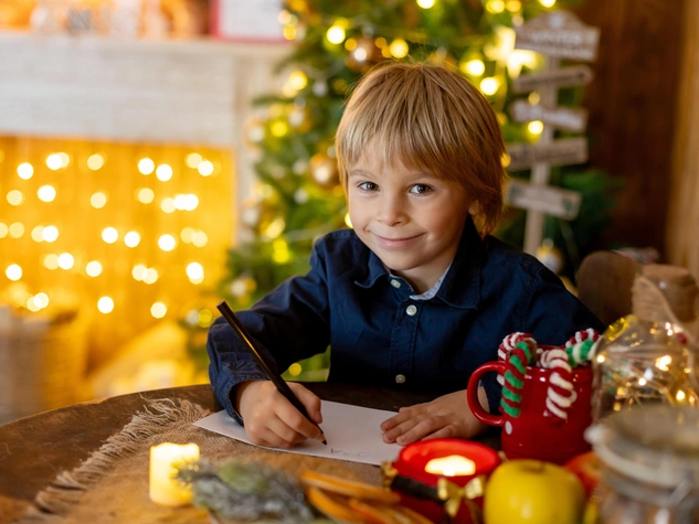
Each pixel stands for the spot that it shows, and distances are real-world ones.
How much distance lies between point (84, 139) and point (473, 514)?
8.70 ft

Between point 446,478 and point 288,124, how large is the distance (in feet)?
5.93

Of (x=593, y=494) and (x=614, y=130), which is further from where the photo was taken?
(x=614, y=130)

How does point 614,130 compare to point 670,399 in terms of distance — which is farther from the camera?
point 614,130

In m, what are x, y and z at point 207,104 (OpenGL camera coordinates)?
(-0.46, 0.51, -2.80)

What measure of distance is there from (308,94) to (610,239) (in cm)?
112

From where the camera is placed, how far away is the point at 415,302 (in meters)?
1.22

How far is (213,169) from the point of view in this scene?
10.6ft

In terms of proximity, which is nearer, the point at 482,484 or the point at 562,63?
the point at 482,484

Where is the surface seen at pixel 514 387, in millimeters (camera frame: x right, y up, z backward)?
(163, -125, -870)

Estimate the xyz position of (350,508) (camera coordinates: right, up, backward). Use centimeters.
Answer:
(0, -20, -69)

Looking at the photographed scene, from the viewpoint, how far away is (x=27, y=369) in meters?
2.87

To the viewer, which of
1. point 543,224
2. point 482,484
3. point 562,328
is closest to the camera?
point 482,484

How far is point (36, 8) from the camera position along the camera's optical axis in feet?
9.99

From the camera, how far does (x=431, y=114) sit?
112 centimetres

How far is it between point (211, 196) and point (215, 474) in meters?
2.59

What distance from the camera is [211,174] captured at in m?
3.23

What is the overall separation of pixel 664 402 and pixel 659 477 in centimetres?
21

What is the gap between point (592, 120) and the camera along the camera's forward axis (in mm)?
2853

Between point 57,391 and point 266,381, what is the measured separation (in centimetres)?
218

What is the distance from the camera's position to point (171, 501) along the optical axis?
2.51 feet

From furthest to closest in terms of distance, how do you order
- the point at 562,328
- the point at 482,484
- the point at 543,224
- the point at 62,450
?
1. the point at 543,224
2. the point at 562,328
3. the point at 62,450
4. the point at 482,484

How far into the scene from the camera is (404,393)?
44.2 inches
